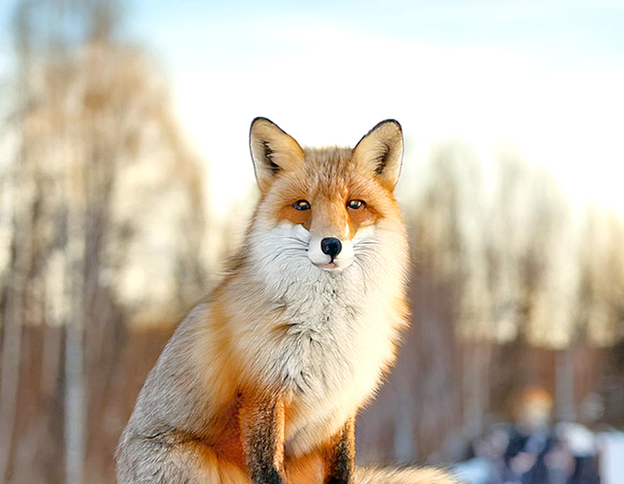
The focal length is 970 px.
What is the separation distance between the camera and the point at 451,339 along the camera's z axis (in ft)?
72.7

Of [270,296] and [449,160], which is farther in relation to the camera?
[449,160]

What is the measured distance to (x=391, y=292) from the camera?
320 cm

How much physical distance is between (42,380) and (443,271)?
30.4 ft

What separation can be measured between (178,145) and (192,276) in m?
2.78

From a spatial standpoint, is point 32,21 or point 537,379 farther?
point 537,379

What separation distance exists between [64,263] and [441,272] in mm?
9060

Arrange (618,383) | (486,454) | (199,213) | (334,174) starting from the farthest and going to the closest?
(618,383), (199,213), (486,454), (334,174)

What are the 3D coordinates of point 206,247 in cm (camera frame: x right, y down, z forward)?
(-203, 12, 1913)

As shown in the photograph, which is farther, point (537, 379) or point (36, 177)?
point (537, 379)

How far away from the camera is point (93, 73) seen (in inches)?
680

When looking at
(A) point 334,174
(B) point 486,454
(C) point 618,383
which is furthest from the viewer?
(C) point 618,383

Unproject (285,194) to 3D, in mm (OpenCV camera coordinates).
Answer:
(-84, -151, 3144)

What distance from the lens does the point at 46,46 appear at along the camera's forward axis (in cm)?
1710

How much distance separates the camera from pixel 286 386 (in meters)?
3.05

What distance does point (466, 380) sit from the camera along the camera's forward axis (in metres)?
22.3

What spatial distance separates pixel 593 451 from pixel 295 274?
12.5 metres

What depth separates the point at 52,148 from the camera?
17114 mm

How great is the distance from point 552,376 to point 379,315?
21372mm

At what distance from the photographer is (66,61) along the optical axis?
1714 cm

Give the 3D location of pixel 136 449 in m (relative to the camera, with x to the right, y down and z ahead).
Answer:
(-0.58, 0.69, 3.24)

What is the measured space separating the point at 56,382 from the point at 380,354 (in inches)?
638

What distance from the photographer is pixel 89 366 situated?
17885mm
